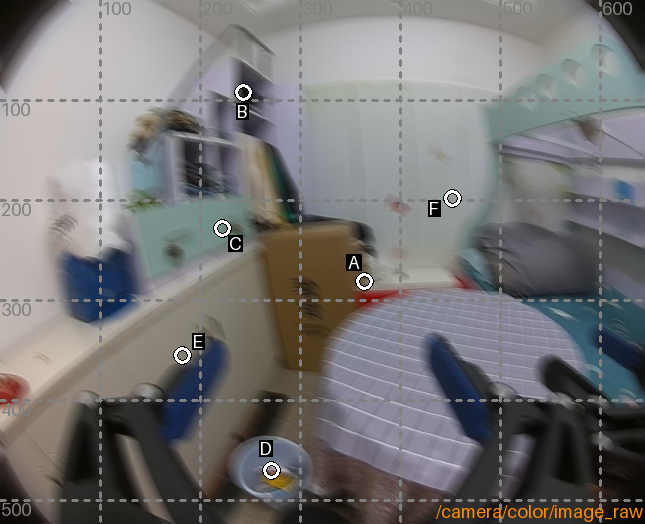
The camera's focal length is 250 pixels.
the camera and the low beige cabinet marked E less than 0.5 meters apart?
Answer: no
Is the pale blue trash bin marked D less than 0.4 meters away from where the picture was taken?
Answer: no
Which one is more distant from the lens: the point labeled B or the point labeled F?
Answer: the point labeled F
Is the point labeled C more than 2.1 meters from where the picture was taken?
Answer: no
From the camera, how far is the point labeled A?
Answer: around 1.66 meters
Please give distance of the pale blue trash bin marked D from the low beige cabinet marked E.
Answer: around 0.54 meters
